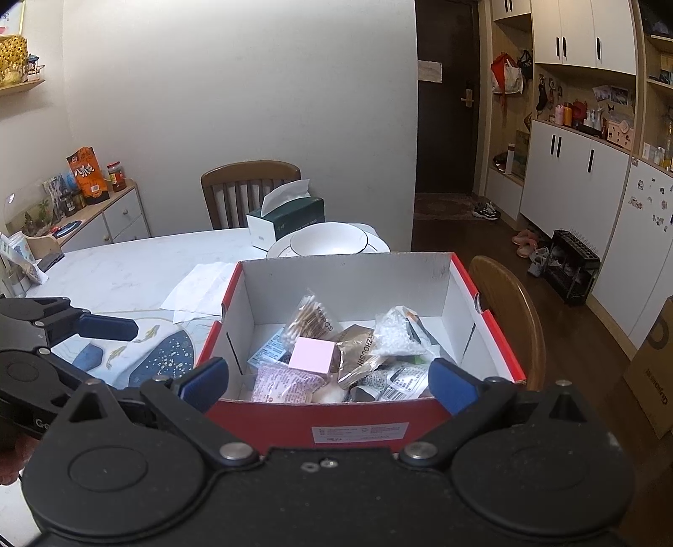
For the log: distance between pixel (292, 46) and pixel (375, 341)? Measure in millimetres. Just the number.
1183

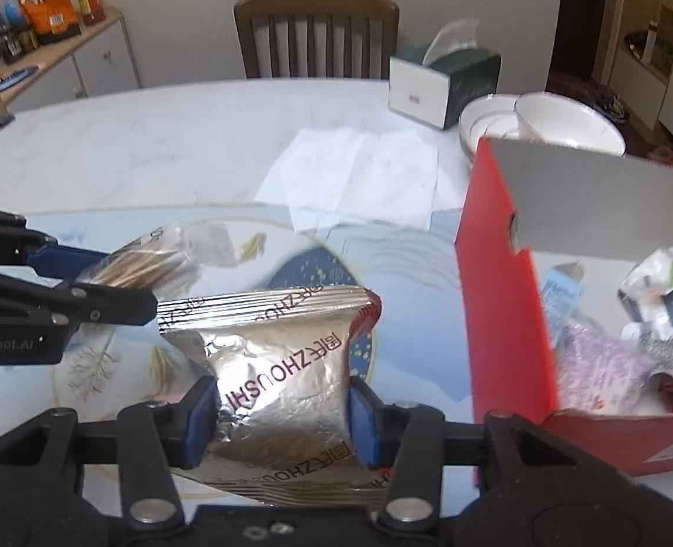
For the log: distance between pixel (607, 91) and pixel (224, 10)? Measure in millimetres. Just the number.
2576

